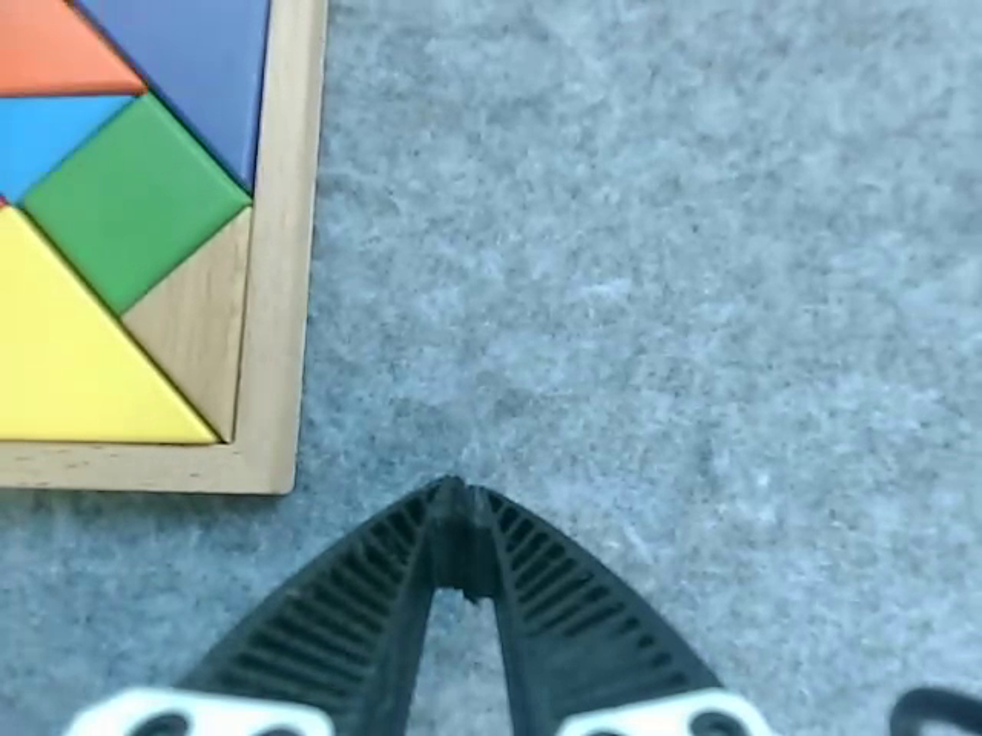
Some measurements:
Query: To move the green square toward the frame edge it is already nearest, should the wrist yaw left or right?
Result: right
Query: To blur out the green square for privacy, which half of the image can stay sharp, right or left?
Result: right
